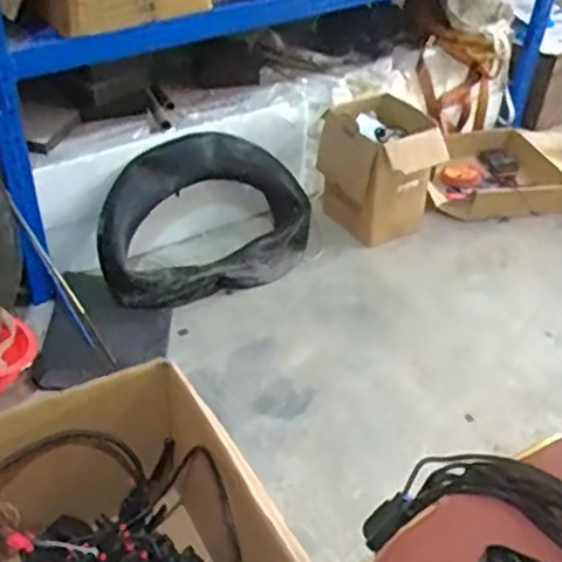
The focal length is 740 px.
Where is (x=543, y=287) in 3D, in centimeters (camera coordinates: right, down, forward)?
(57.1, 1.4, 161.9)

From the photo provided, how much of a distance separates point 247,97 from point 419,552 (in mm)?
1252

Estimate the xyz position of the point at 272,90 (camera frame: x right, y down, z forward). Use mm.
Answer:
(-20, -429, 1669)

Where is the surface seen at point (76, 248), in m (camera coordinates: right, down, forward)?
(-0.444, -0.070, 1.589)

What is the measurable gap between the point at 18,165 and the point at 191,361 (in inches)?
19.54

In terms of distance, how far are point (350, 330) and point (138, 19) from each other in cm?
70.8

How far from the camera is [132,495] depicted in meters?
1.12

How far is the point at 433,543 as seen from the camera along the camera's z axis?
24.94 inches

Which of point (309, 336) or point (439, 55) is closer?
point (309, 336)

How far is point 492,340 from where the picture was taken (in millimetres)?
1461

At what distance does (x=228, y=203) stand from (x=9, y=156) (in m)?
0.50

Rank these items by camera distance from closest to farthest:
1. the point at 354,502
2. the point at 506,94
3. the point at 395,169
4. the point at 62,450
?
the point at 62,450 < the point at 354,502 < the point at 395,169 < the point at 506,94

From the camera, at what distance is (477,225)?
1770 millimetres

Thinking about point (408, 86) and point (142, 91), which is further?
point (408, 86)

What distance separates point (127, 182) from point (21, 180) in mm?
206

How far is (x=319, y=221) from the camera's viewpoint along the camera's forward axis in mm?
1785

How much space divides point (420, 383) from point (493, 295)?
0.31m

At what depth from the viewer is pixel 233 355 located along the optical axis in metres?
1.43

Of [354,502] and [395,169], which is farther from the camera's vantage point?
[395,169]

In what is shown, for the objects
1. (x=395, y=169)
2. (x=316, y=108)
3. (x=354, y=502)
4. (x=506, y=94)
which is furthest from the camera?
(x=506, y=94)

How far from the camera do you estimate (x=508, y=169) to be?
6.530 ft

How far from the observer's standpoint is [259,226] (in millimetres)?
1770

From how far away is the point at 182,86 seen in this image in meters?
1.59
